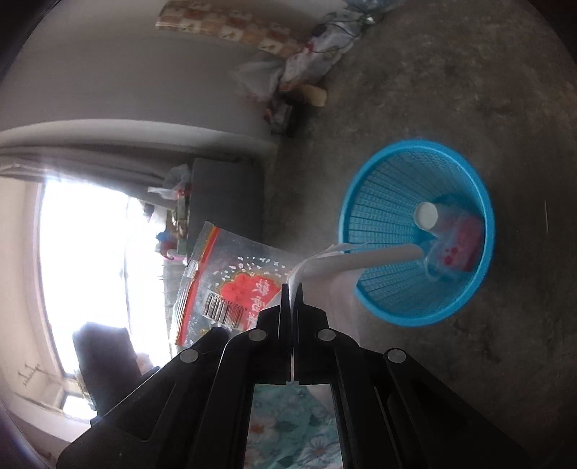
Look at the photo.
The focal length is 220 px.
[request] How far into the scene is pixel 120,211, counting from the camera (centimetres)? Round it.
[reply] around 192 centimetres
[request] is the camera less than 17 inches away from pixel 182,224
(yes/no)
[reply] no
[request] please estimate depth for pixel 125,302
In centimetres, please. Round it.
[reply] around 181 centimetres
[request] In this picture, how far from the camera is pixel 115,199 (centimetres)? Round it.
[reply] around 188 centimetres
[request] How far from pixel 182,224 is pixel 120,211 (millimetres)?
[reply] around 1710 millimetres
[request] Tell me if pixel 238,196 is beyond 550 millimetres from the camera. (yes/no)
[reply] yes
